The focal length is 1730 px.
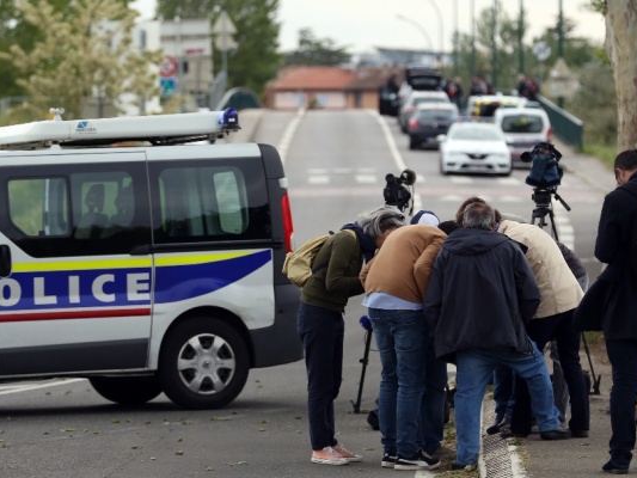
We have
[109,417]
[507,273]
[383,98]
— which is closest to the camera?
[507,273]

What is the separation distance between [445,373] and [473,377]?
0.52 m

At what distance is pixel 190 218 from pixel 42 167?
1263 millimetres

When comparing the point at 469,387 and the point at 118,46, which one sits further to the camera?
the point at 118,46

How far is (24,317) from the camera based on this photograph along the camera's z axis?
13828 mm

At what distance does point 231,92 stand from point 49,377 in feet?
171

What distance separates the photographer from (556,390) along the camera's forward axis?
12005 millimetres

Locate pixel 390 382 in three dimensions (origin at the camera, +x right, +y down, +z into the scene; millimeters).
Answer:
(447, 898, 10810)

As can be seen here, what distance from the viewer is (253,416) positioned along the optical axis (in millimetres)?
14012

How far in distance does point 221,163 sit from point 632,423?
17.7ft

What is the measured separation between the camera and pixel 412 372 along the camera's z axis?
1052cm

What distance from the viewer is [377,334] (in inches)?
421

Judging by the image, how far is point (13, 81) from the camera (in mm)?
62542

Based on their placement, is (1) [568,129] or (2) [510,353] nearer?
(2) [510,353]

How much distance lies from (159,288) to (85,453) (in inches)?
103

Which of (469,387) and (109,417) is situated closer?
(469,387)

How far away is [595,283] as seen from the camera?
32.7 ft

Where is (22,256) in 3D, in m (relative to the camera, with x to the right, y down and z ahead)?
(-2.36, 0.14, 13.82)

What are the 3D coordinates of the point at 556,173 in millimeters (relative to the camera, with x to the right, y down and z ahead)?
(1754, -480, 12770)

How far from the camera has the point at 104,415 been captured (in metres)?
14.3

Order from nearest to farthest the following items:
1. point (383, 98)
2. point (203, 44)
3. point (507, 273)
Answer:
point (507, 273), point (203, 44), point (383, 98)

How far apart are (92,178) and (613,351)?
18.1 ft

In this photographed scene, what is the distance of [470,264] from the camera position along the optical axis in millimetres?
10127
